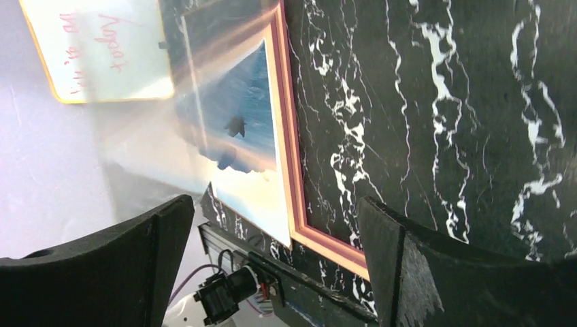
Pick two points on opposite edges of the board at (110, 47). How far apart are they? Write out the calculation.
True size ≈ 27.1 cm
Opposite edges: (38, 52), (164, 45)
Size in the image = sqrt((164 - 38)^2 + (52 - 45)^2) = 126 px
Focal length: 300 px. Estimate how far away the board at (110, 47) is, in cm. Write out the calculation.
Depth = focal length * true size / size in the image = 300 * 27.1 / 126 = 64.5 cm
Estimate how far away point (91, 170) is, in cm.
72.9
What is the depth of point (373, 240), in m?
0.123
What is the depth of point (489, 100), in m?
0.216
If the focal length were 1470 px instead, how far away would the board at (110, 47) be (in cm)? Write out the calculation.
Depth = focal length * true size / size in the image = 1470 * 27.1 / 126 = 316.2 cm
